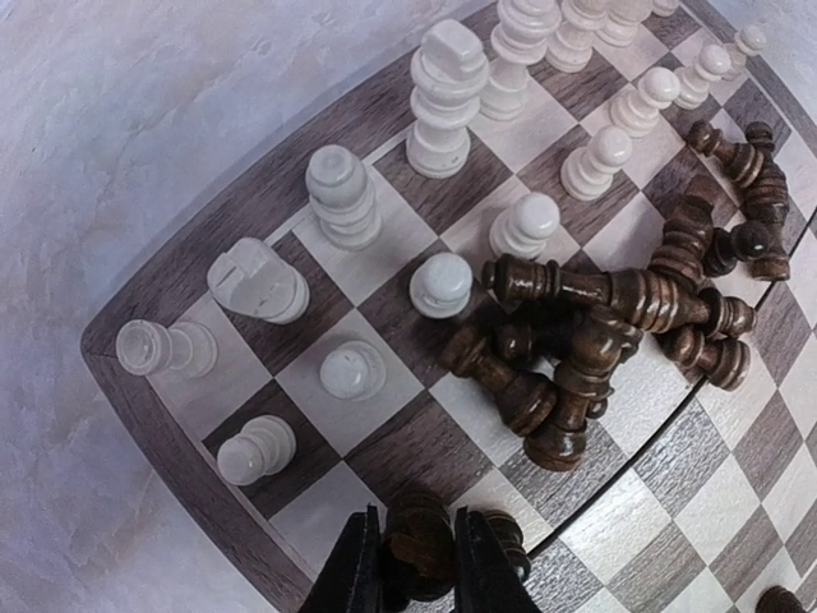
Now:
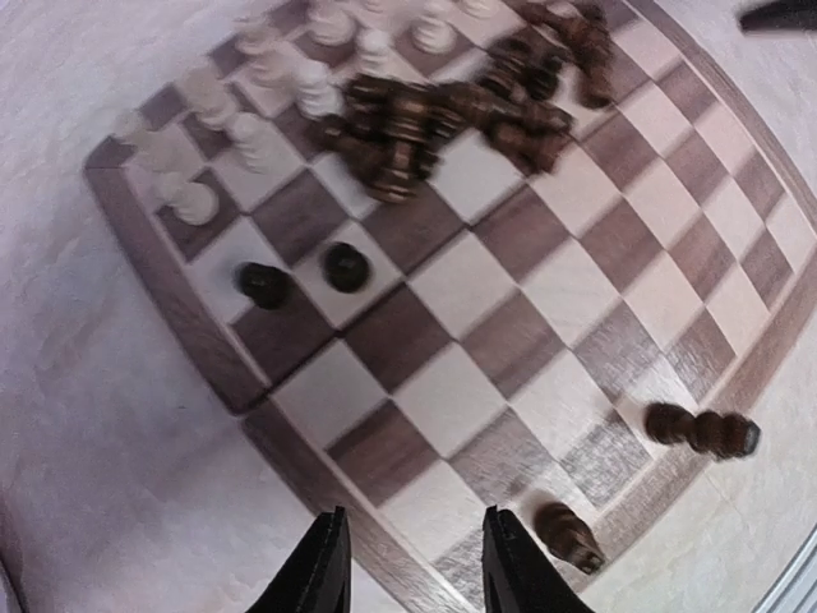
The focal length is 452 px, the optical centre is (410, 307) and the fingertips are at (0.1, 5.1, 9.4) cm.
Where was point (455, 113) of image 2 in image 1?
[634, 326]
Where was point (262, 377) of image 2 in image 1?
out of view
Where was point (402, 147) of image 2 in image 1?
[582, 405]
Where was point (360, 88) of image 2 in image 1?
[511, 281]
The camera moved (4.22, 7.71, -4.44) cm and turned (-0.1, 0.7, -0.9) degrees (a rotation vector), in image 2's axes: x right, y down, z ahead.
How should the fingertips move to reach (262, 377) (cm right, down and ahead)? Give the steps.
In image 1: out of view, so can't triangulate
Depth: about 15.7 cm
Right of the camera: about -5.4 cm
Down from the camera: about 2.5 cm
Offset = (right, down, depth) - fingertips = (-5.4, 2.5, 15.7) - (0.1, 5.1, 9.4) = (-5.5, -2.6, 6.3) cm
Would closing now pinch that exact spot? no
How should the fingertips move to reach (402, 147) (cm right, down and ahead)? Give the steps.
In image 1: (582, 405)
Lens distortion: small
Corrected for the turn = (582, 405) rotated by (0.1, -0.7, 0.9) degrees = (574, 406)
Parallax in y = 406 - 147 = 259 px
Pixels from centre = 406 - 307 = 99 px
Depth = (focal length * move down - pixels from centre * move ahead) / parallax = (452 * 7.71 - 99 * (-4.44)) / 259 = (3484.92 - (-439.56)) / 259 = 3924.48 / 259 = 15.2 cm
Right of the camera: about -0.3 cm
Down from the camera: about -5.6 cm
Offset = (right, down, depth) - fingertips = (-0.3, -5.6, 15.2) - (0.1, 5.1, 9.4) = (-0.4, -10.7, 5.8) cm
Would closing now pinch that exact spot? no
